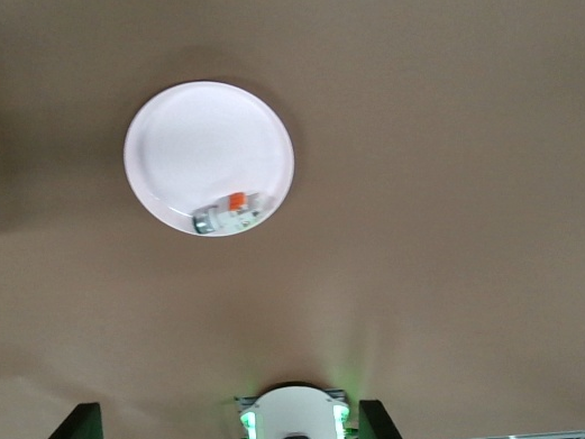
(1) In the left-right direction, how far is the white plate @ (206, 142) from the fingers? Round it.
Solution: 2 inches left, more or less.
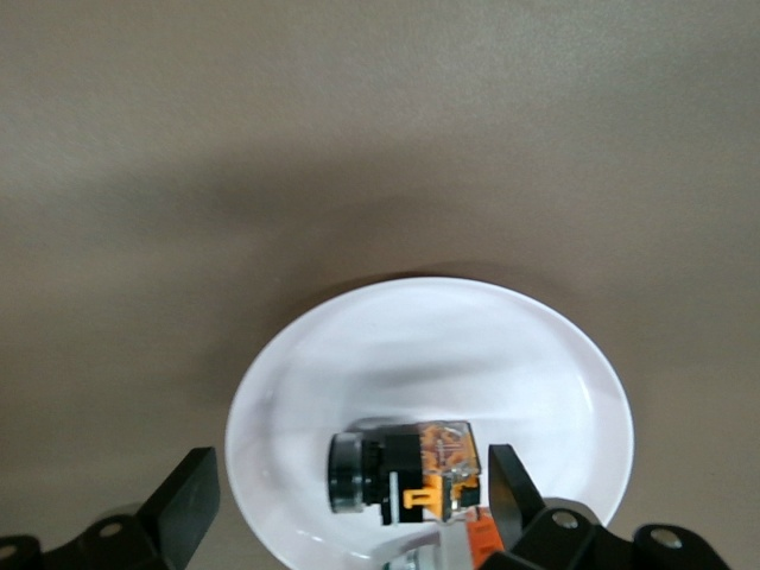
(2) In the left-right direction, how far is the white plate @ (423, 347) from the fingers? Round it.
Solution: 1 inch right, more or less.
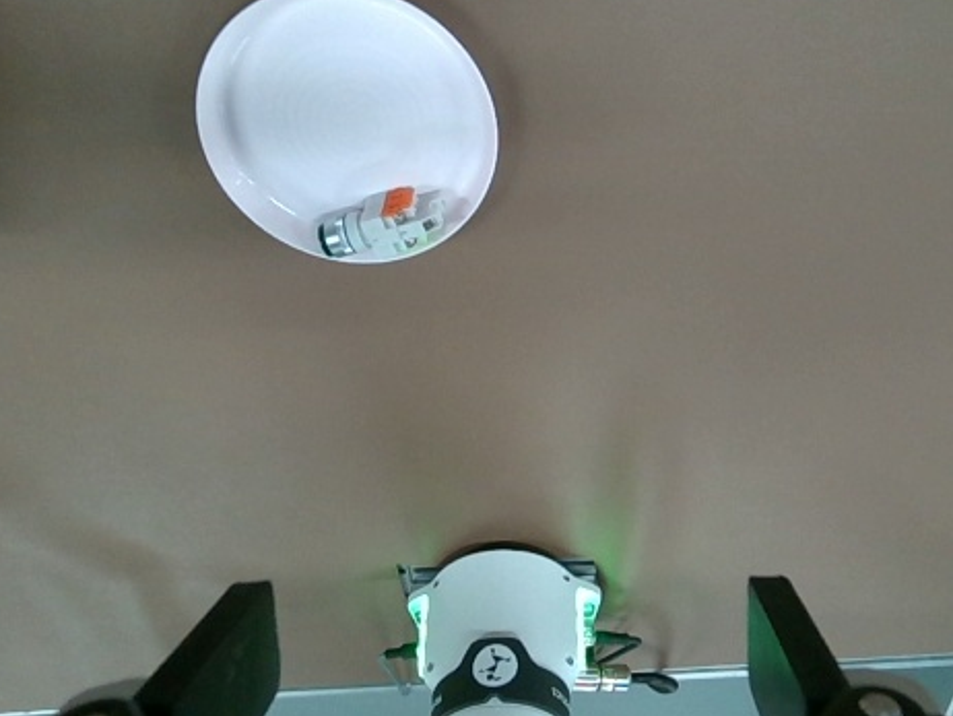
(3) In the left-right direction, how far is the white plate @ (339, 98) from the fingers? Round it.
Solution: 5 inches left, more or less.
